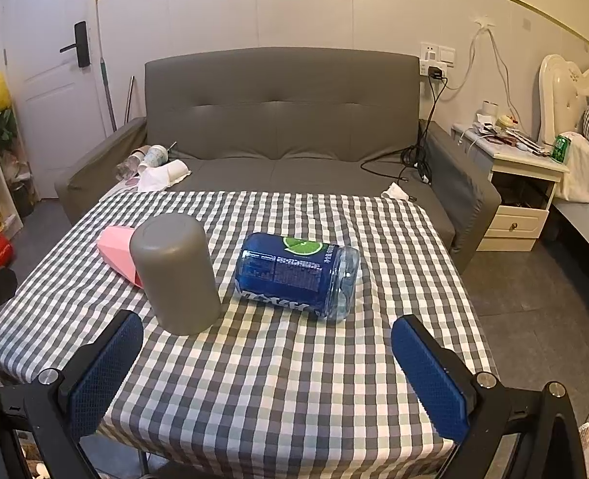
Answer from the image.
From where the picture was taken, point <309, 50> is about 39.0 inches away.
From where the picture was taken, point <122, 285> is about 12.3 inches away.
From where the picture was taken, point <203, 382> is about 8.9 inches away.
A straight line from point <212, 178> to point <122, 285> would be 29.9 inches long.
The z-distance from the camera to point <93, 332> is 9.9 inches.
